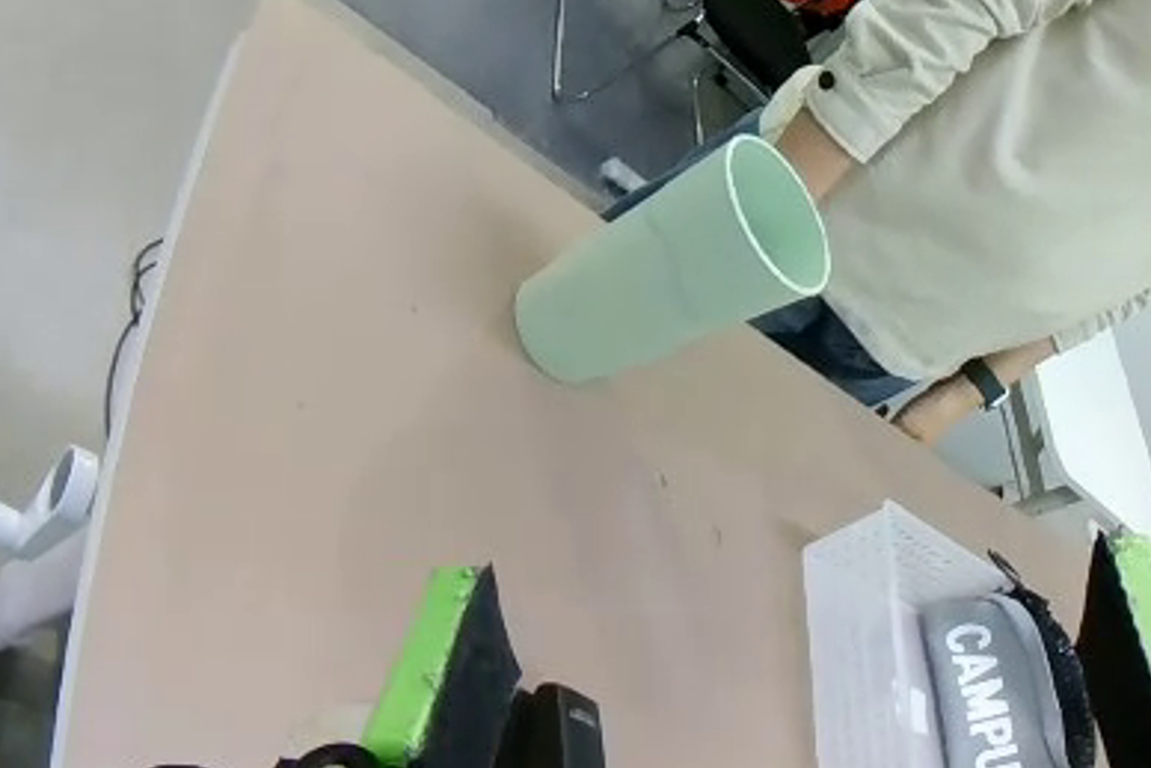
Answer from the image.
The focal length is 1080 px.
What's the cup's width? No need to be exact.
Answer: Somewhere near 7 cm.
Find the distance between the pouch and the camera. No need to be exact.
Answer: Looks like 78 cm.
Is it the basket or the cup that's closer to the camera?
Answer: The cup is the nearer one.
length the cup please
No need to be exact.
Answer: Roughly 17 cm at its longest.
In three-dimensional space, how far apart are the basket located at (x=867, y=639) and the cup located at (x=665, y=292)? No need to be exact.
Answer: 28 cm
